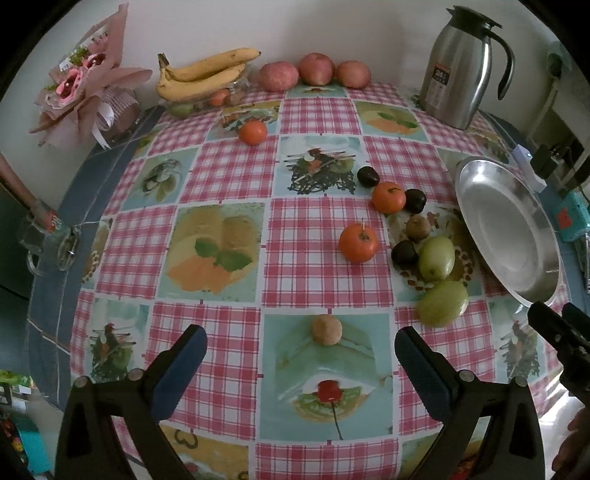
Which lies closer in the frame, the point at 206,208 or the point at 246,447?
the point at 246,447

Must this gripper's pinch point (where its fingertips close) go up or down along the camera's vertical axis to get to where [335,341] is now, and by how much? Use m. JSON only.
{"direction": "down", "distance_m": 0.031}

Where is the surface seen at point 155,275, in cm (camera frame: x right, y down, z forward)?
(-16.0, 1.8, 21.6)

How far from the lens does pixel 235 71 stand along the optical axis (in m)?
0.306

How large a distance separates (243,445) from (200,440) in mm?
43

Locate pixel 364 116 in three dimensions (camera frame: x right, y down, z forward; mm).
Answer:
(107, -233, 307)

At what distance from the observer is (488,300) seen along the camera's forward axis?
185 mm

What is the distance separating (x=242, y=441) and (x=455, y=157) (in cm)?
45.6

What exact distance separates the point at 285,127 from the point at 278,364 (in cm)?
31.5

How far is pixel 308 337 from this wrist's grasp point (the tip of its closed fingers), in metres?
0.065

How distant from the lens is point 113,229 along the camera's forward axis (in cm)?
24.8

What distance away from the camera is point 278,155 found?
0.908ft

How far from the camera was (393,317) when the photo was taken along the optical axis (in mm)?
189

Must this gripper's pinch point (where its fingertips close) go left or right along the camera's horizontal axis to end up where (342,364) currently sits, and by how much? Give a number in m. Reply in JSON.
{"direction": "right", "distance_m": 0.037}

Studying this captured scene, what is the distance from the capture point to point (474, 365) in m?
0.157

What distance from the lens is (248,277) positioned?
211 mm

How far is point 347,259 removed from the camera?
0.703 feet

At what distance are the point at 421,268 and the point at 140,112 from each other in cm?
68.1

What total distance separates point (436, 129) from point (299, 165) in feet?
0.883

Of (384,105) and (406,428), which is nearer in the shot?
(406,428)

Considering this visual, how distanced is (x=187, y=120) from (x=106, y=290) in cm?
33.9

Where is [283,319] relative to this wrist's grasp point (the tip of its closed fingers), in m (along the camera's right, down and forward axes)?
(-0.014, 0.018, 0.063)

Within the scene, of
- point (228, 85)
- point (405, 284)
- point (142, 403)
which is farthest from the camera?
point (228, 85)

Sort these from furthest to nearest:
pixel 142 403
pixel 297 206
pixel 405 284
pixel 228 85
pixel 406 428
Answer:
pixel 228 85
pixel 297 206
pixel 405 284
pixel 406 428
pixel 142 403

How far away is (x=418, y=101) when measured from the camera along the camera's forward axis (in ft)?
1.123

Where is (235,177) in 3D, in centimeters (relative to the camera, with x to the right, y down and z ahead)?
(-7.9, -10.4, 26.5)
